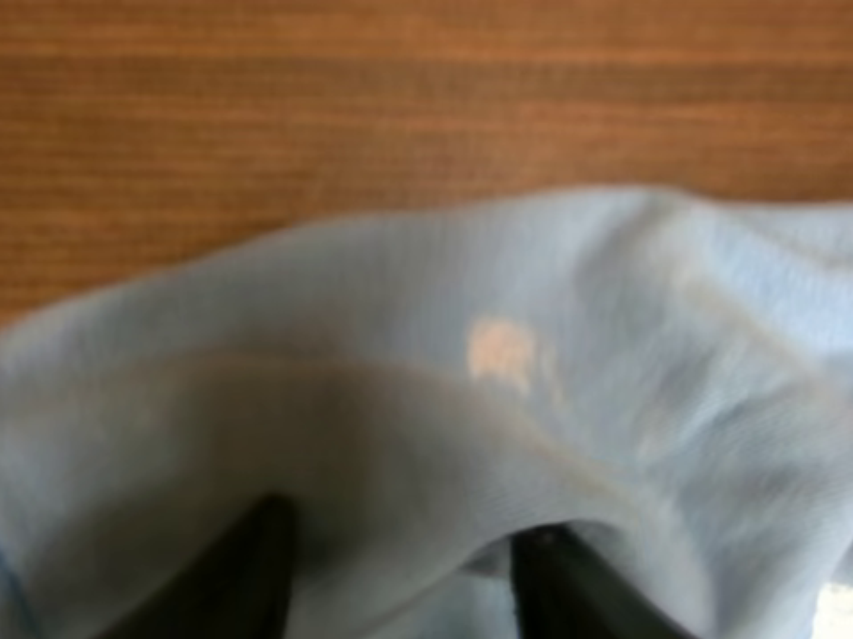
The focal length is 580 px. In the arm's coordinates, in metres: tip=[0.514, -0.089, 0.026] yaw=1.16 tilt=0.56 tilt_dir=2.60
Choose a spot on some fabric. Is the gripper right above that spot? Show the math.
Fabric: pixel (652, 365)
Going straight down, the gripper lands at: (396, 508)
Error right in the image ≈ 0.052 m
Error up in the image ≈ 0.027 m
Image right, in the arm's axes = (cos(yaw), sin(yaw)) = (cos(1.16), sin(1.16)) = (0.399, 0.917)
Image up, in the arm's axes = (-sin(yaw), cos(yaw)) = (-0.917, 0.399)
Move = error right · image right + error up · image up = 0.052 · (0.399, 0.917) + 0.027 · (-0.917, 0.399) = (-0.004, 0.058) m
New position = tip + move = (0.514, -0.089) + (-0.004, 0.058) = (0.510, -0.031) m
Length of the move = √((-0.004)² + 0.058²) = 0.058 m
Lined up (within 0.02 m)? 0.058 ≥ 0.02, so no
